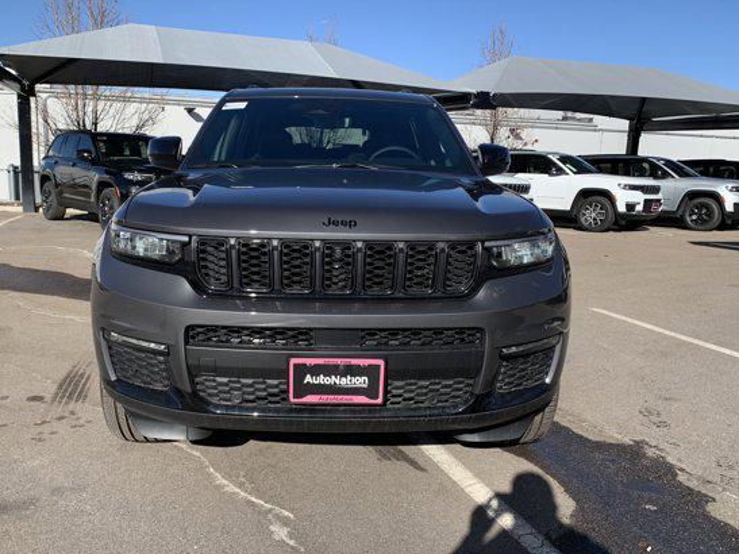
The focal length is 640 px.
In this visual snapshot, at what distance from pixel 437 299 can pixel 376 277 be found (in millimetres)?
237

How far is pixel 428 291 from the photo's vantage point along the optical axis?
2391 millimetres

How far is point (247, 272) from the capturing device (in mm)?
2336

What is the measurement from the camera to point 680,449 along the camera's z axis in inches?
134

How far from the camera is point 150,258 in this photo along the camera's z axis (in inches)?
95.2

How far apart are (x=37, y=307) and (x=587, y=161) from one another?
1393 centimetres

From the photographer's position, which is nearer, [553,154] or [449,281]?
[449,281]

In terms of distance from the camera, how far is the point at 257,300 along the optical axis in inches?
90.4

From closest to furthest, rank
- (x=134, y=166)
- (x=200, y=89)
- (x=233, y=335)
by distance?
(x=233, y=335) < (x=134, y=166) < (x=200, y=89)

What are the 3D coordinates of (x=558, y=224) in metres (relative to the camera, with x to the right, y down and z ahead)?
(4.93, -1.36, 16.92)

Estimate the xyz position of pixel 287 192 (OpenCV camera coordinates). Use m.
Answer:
(-0.34, -0.34, 2.59)

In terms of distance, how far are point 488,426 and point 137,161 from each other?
34.9 ft

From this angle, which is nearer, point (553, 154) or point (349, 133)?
point (349, 133)

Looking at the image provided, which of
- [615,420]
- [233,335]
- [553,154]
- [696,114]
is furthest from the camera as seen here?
[696,114]

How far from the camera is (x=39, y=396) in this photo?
373 cm

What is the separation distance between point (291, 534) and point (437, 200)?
4.72 ft

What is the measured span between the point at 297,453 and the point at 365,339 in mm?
1088

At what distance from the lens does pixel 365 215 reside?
2.40m

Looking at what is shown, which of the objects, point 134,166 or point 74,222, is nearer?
point 134,166

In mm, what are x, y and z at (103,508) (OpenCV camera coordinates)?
(-1087, 946, 2583)

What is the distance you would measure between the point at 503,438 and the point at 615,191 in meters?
13.3

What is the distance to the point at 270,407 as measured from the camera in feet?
7.63

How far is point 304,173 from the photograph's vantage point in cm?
303
